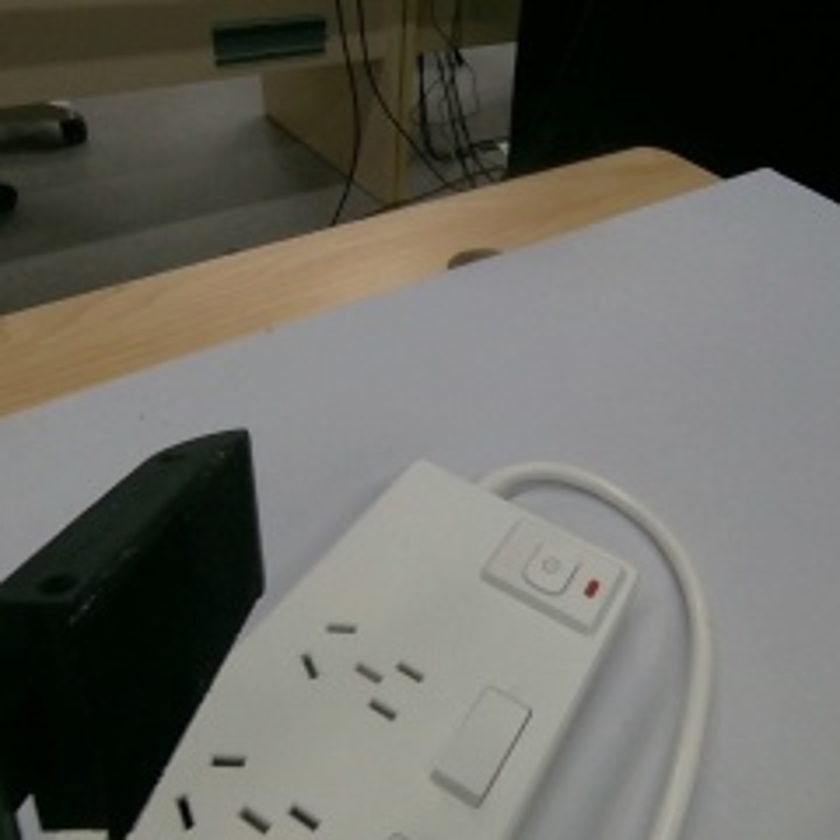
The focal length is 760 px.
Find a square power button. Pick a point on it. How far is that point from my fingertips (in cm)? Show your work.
Where the fingertips would meet: at (555, 470), depth ≈ 11.4 cm
Square power button: at (544, 568), depth ≈ 23.2 cm
Forward = object depth − fingertip depth = 23.2 − 11.4 = 11.8 cm
Right of the fingertips ≈ 0.7 cm
Down from the fingertips ≈ 3.8 cm
Straight-line distance = √(forward² + right² + down²) = √(11.8² + 0.7² + 3.8²) = 12.4 cm
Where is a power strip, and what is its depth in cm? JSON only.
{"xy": [383, 715], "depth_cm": 19.4}
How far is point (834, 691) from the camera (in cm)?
24.3
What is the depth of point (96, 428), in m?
0.285
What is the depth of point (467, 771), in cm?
18.6
